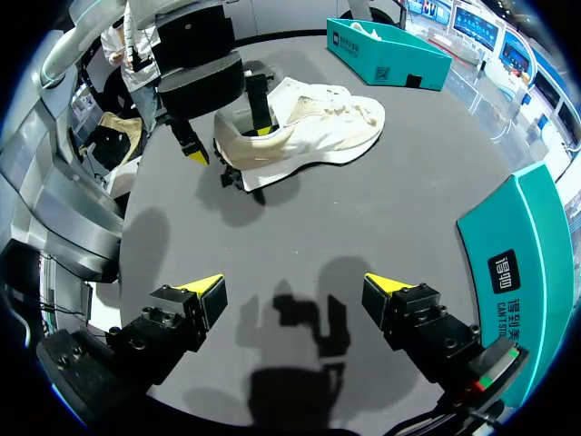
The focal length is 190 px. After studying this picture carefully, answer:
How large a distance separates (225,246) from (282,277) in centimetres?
9.1

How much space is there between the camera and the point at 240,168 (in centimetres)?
26.5

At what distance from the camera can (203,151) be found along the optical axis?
23.1 cm

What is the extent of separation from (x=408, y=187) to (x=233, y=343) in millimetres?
340

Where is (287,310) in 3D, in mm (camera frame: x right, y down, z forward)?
(-9, 123, 211)

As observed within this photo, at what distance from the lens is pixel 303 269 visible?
23.2 centimetres

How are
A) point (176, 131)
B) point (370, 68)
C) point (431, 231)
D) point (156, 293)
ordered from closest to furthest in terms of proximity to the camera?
point (156, 293) → point (176, 131) → point (431, 231) → point (370, 68)

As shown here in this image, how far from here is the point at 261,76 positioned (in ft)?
0.557

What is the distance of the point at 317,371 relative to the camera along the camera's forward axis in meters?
0.171

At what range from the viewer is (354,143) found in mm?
273

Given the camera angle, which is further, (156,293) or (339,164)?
(339,164)

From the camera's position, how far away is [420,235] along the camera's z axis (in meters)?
0.233

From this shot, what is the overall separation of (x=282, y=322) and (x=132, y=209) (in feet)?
1.211

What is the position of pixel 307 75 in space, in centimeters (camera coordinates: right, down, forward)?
(3.6, -37.2, 44.6)

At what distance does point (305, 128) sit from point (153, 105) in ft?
4.101

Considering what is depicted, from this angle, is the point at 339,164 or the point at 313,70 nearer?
the point at 339,164

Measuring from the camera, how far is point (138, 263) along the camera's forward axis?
24.7 cm

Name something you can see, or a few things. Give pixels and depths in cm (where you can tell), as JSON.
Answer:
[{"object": "shoebox wall", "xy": [526, 272]}, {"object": "shoe", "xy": [317, 123], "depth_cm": 23.9}]
